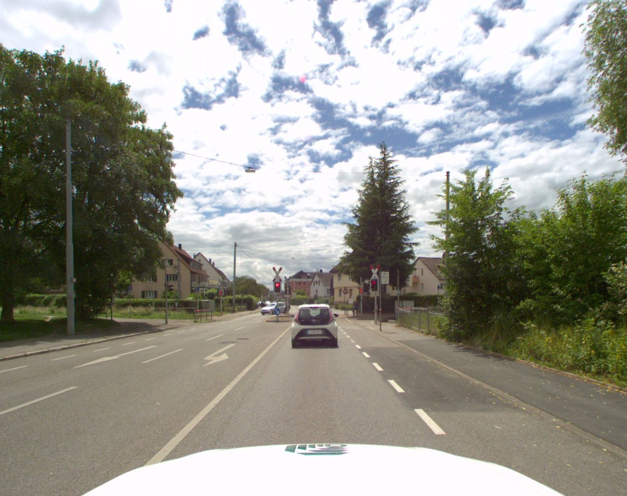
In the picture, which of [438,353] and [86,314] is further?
[86,314]

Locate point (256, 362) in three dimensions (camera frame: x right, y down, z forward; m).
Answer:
(-1.49, 2.91, 9.43)

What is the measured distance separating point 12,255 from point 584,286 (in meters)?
24.6

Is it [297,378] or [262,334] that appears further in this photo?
[262,334]

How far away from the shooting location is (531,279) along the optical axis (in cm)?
1117

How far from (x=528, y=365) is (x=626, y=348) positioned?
2.05m

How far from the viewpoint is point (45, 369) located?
910 centimetres

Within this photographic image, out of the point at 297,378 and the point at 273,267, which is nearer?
the point at 297,378

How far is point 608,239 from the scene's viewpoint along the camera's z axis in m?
8.40

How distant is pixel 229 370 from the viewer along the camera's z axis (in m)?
8.28

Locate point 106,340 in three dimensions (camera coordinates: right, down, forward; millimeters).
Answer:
(-9167, 4059, 16319)

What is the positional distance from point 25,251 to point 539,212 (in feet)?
81.6

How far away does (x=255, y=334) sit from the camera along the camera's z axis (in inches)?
705

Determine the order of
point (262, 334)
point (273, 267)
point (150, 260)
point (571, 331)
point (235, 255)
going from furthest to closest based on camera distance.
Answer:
point (235, 255)
point (273, 267)
point (150, 260)
point (262, 334)
point (571, 331)

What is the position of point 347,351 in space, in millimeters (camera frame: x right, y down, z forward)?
(1009, 3103, 11143)

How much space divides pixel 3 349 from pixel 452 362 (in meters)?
14.6

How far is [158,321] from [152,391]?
25.4 meters

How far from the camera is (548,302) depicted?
32.3ft

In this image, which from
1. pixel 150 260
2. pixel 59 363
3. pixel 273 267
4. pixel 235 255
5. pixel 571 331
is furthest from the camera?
pixel 235 255

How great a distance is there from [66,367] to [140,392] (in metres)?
4.53

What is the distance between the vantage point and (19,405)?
563 centimetres

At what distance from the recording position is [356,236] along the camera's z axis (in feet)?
134

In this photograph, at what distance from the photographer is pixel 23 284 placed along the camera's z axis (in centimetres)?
1893
